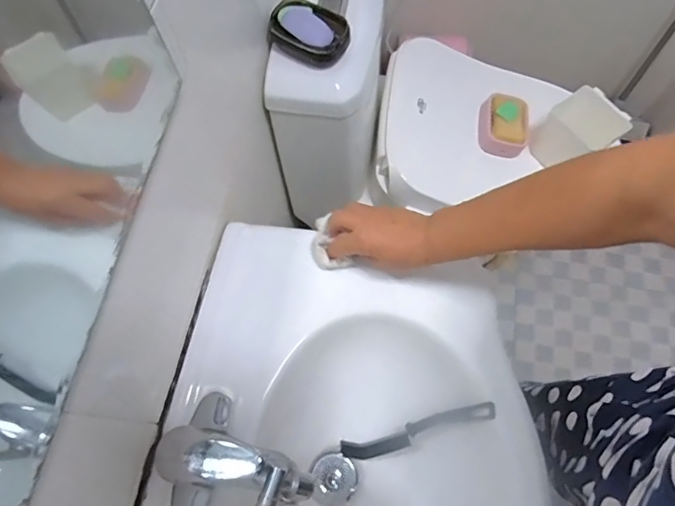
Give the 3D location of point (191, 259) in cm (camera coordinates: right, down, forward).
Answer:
(-17.3, 0.7, 54.8)

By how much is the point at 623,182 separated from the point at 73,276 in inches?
24.76

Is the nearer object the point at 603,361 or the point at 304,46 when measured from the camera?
the point at 304,46

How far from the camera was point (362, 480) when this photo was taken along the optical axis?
579 millimetres

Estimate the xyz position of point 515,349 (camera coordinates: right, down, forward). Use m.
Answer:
(0.489, 0.265, 1.267)

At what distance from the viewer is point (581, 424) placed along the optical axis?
580 millimetres

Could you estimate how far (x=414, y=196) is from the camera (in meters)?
0.866

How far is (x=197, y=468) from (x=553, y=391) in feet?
1.652

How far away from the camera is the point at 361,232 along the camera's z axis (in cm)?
51.7

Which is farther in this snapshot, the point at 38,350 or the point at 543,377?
the point at 543,377

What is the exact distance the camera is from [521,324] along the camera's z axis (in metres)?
1.251

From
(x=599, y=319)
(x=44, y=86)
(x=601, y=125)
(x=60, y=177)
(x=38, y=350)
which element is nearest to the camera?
(x=60, y=177)

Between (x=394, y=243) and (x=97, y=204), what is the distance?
37.8cm

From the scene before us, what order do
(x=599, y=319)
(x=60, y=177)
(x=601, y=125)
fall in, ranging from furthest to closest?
(x=599, y=319) > (x=601, y=125) > (x=60, y=177)

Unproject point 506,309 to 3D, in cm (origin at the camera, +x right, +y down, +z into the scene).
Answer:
(45.6, 15.1, 124.3)

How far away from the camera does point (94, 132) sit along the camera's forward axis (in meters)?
1.057

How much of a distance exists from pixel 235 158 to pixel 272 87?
0.140 metres

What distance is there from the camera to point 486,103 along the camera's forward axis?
0.920 m

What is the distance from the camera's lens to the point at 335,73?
0.697m

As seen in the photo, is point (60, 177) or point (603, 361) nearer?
point (60, 177)

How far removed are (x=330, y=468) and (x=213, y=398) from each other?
0.615 feet

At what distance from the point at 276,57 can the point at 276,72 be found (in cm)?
2.3

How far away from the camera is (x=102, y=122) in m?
1.059
